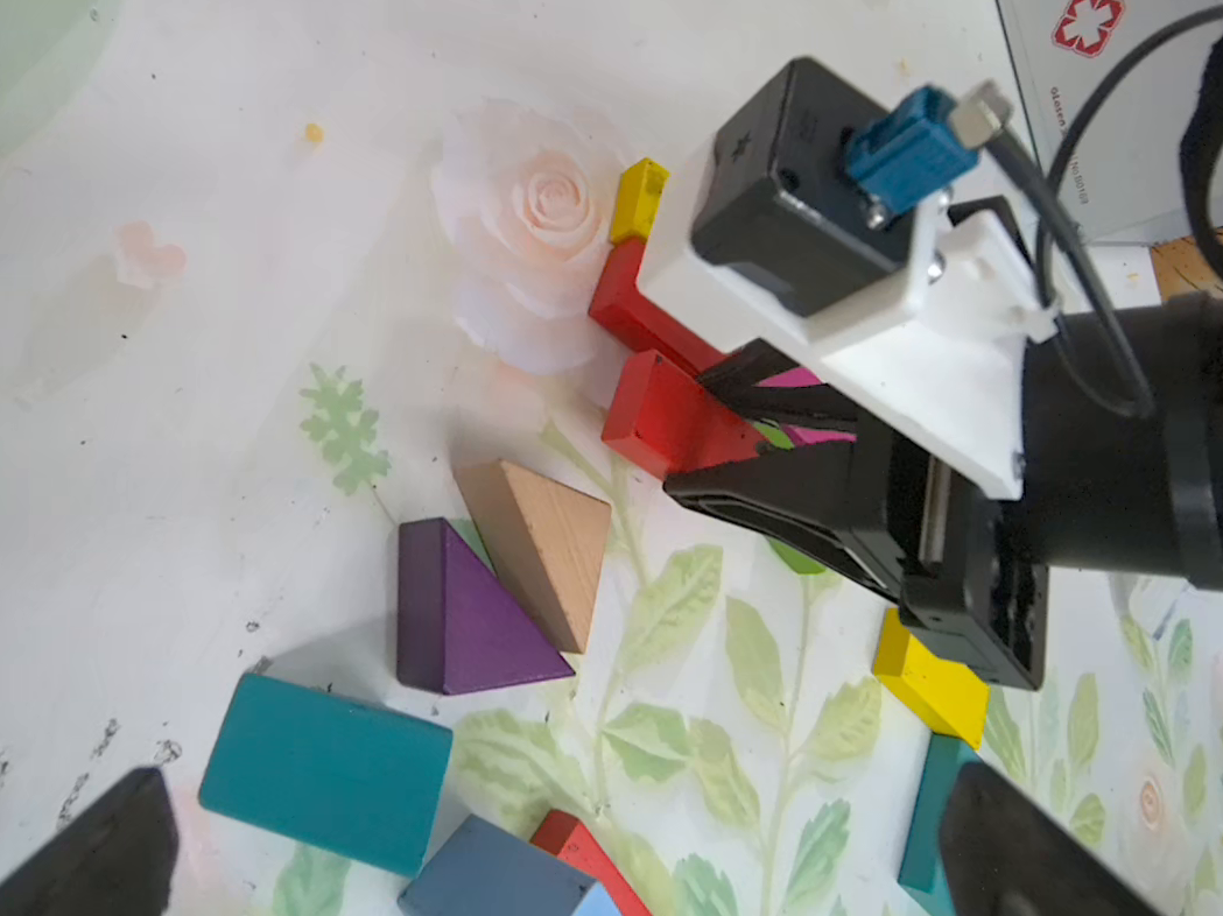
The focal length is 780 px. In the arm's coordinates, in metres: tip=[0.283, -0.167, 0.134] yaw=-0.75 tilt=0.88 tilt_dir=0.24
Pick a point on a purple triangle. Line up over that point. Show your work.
Purple triangle: at (471, 643)
Where the gripper would land: (301, 692)
Offset right in the image ≈ 0.039 m
Offset up in the image ≈ 0.010 m
Image right, in the arm's axes = (cos(yaw), sin(yaw)) = (cos(-0.75), sin(-0.75)) = (0.732, -0.682)
Image up, in the arm's axes = (-sin(yaw), cos(yaw)) = (0.682, 0.732)
Move = offset right * image right + offset up * image up = 0.039 * (0.732, -0.682) + 0.010 * (0.682, 0.732) = (0.035, -0.019) m
New position = tip + move = (0.283, -0.167) + (0.035, -0.019) = (0.318, -0.186) m
Length of the move = sqrt(0.035^2 + (-0.019)^2) = 0.040 m
Already lined up (within 0.02 m)? 0.040 >= 0.02, so no
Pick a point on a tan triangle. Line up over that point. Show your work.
Tan triangle: at (541, 527)
Where the gripper would land: (301, 692)
Offset right in the image ≈ 0.060 m
Offset up in the image ≈ 0.038 m
Image right, in the arm's axes = (cos(yaw), sin(yaw)) = (cos(-0.75), sin(-0.75)) = (0.732, -0.682)
Image up, in the arm's axes = (-sin(yaw), cos(yaw)) = (0.682, 0.732)
Move = offset right * image right + offset up * image up = 0.060 * (0.732, -0.682) + 0.038 * (0.682, 0.732) = (0.070, -0.013) m
New position = tip + move = (0.283, -0.167) + (0.070, -0.013) = (0.353, -0.180) m
Length of the move = sqrt(0.070^2 + (-0.013)^2) = 0.071 m
Already lined up (within 0.02 m)? 0.071 >= 0.02, so no
